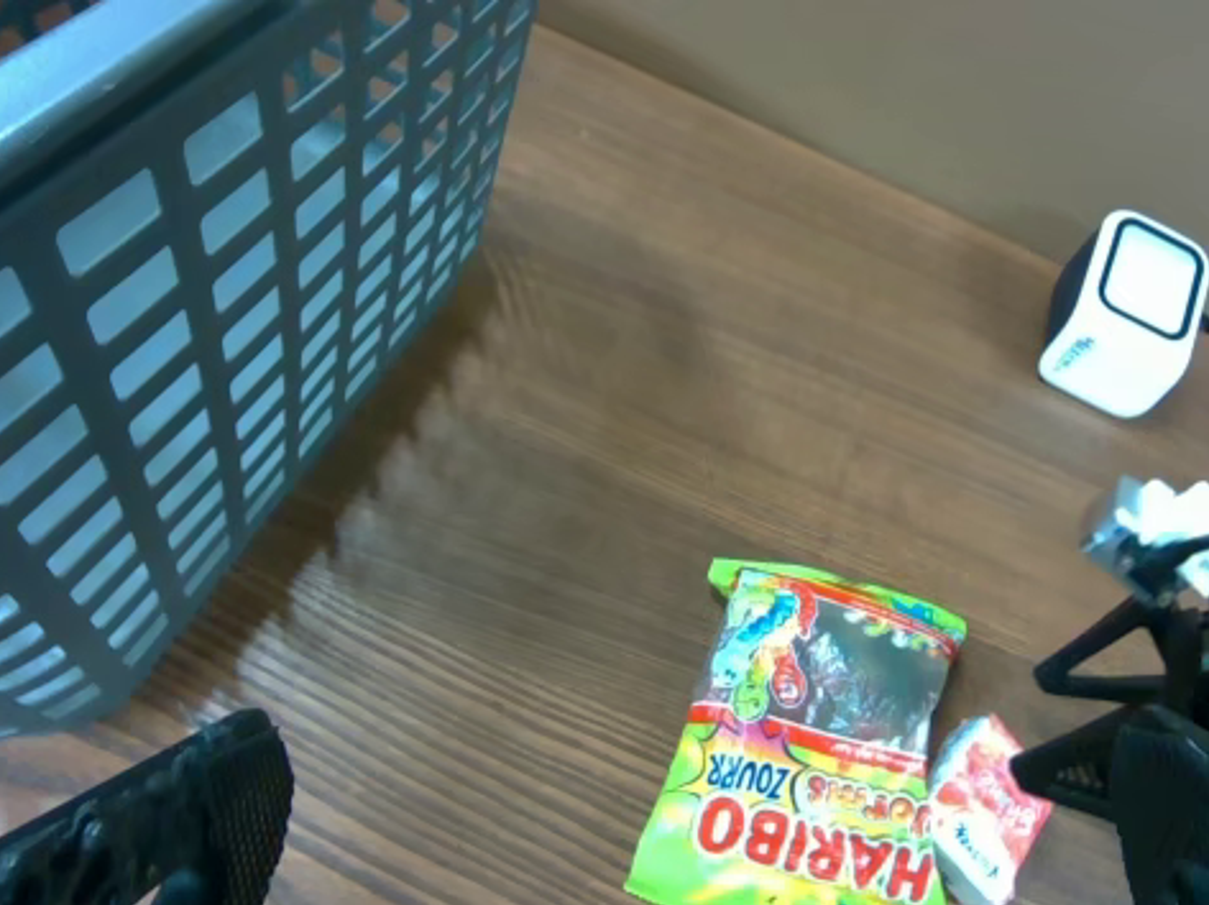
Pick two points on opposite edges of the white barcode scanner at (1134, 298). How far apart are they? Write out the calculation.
Actual size ≈ 14.0 cm
Endpoints: (1084, 400), (1169, 229)
Size in the image = √((1169 − 1084)² + (400 − 229)²) = 191 px
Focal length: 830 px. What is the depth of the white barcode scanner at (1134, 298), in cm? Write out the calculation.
Depth = focal length × actual size ÷ size in the image = 830 × 14.0 ÷ 191 = 60.8 cm
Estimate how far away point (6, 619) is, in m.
0.221
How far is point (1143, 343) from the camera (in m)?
0.567
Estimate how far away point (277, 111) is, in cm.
20.8
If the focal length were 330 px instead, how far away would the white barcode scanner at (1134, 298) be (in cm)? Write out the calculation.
Depth = focal length × actual size ÷ size in the image = 330 × 14.0 ÷ 191 = 24.2 cm
